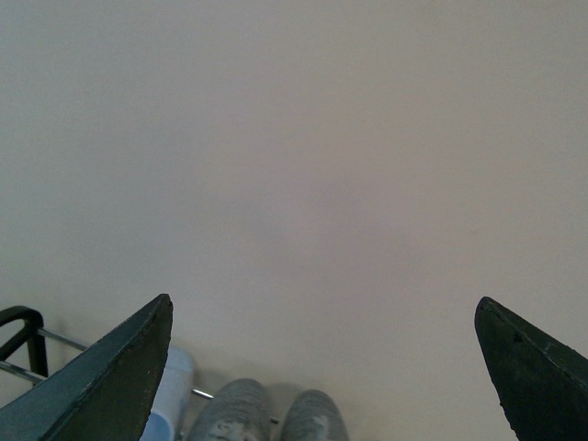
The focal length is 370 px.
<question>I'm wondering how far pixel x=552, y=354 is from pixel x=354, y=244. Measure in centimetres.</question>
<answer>29.1 cm</answer>
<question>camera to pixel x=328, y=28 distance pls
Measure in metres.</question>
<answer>That's 0.293 m.</answer>
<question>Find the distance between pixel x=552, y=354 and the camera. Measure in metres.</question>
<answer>Its depth is about 0.074 m.</answer>
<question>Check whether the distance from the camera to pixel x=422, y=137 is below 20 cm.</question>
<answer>nope</answer>
